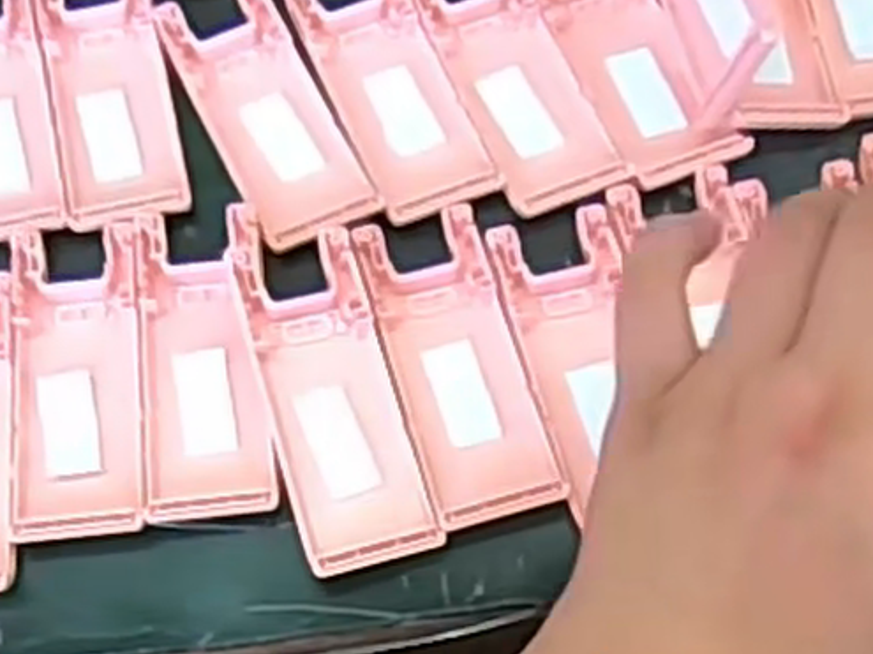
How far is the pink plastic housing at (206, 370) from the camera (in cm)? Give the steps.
Edge pixels: (156, 218), (170, 524)
Actual size ~ 9.4 cm
Size in pixels = sqrt((170 - 156)**2 + (524 - 218)**2) = 306 px
Focal length ~ 1340 px
Depth = focal length * actual size / size in pixels = 1340 * 9.4 / 306 = 41.2 cm
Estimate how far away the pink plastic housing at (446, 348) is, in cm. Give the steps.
Edge pixels: (375, 225), (474, 526)
Actual size ~ 9.7 cm
Size in pixels = sqrt((474 - 375)**2 + (526 - 225)**2) = 317 px
Depth = focal length * actual size / size in pixels = 1340 * 9.7 / 317 = 41.0 cm
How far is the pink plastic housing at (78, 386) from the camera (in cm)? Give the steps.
Edge pixels: (41, 240), (53, 541)
Actual size ~ 9.3 cm
Size in pixels = sqrt((53 - 41)**2 + (541 - 240)**2) = 301 px
Depth = focal length * actual size / size in pixels = 1340 * 9.3 / 301 = 41.4 cm
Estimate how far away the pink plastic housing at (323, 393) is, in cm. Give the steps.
Edge pixels: (243, 207), (361, 570)
Actual size ~ 11.6 cm
Size in pixels = sqrt((361 - 243)**2 + (570 - 207)**2) = 382 px
Depth = focal length * actual size / size in pixels = 1340 * 11.6 / 382 = 40.7 cm
